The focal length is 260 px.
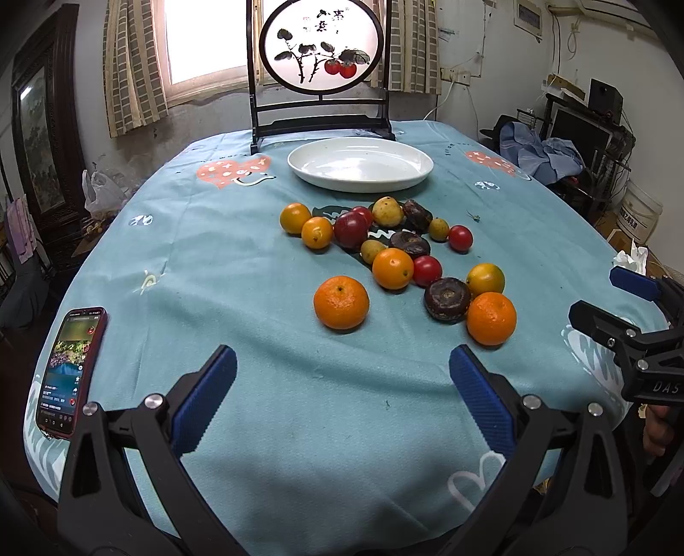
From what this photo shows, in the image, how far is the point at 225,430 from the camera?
5.50 inches

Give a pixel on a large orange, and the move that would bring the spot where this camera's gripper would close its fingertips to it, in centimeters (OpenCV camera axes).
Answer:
(340,301), offset (-0.1, -1.2, 6.8)

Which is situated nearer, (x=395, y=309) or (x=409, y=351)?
(x=409, y=351)

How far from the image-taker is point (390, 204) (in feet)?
1.017

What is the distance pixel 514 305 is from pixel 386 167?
33.9 cm

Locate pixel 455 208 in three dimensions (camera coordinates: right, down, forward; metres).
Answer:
(0.172, -0.095, 0.363)

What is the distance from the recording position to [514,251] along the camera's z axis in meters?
0.287

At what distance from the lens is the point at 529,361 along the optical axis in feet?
0.571

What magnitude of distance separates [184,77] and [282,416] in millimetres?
1529

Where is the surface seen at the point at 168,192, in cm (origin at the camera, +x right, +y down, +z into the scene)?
(-32.6, -14.8, 39.9)

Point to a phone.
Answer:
(71, 370)

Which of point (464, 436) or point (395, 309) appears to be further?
point (395, 309)

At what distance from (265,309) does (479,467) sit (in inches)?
8.44

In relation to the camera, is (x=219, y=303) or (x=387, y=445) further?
(x=219, y=303)

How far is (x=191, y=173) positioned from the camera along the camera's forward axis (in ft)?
1.465

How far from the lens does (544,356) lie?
17.5 centimetres

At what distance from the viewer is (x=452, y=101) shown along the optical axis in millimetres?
1129

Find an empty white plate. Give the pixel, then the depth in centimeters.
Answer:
(360, 164), 47.2 centimeters

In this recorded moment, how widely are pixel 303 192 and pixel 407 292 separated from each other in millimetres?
239

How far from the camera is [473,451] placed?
125 mm
